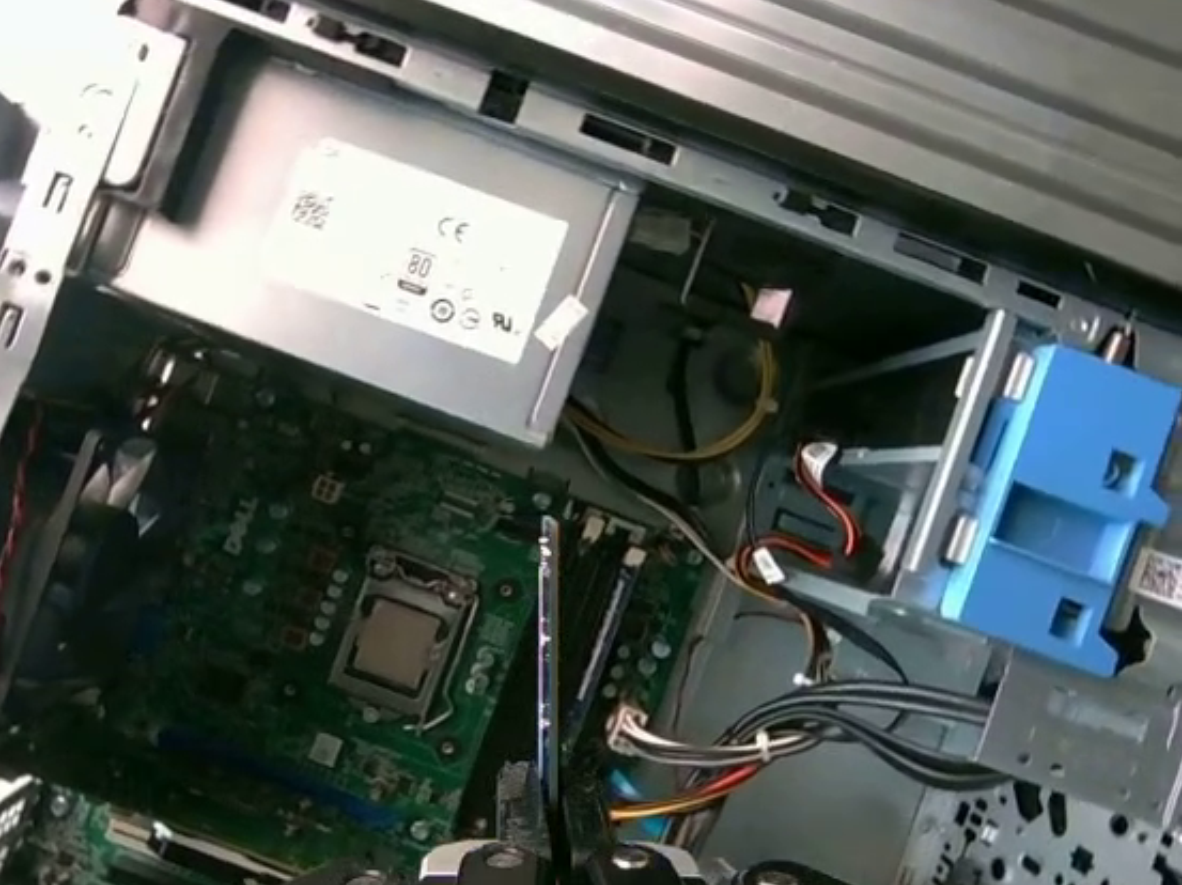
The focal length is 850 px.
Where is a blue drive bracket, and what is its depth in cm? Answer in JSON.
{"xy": [1067, 458], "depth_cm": 22.7}
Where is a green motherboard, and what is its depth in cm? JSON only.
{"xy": [308, 704], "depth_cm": 37.7}
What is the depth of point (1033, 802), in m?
0.34
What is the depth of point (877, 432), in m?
0.30
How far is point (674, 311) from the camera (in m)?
0.39
